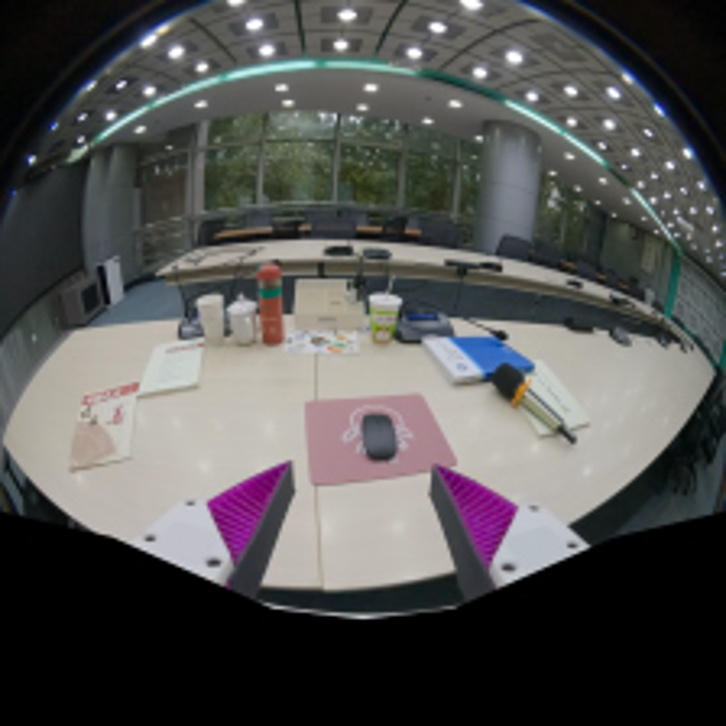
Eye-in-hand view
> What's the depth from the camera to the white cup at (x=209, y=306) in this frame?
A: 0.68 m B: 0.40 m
A
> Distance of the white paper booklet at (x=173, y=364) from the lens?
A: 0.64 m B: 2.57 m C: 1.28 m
A
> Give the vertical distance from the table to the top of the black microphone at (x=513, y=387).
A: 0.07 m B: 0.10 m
A
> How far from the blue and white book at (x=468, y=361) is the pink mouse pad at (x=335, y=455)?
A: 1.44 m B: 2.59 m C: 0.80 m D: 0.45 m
D
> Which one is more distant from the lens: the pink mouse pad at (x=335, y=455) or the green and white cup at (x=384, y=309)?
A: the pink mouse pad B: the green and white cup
B
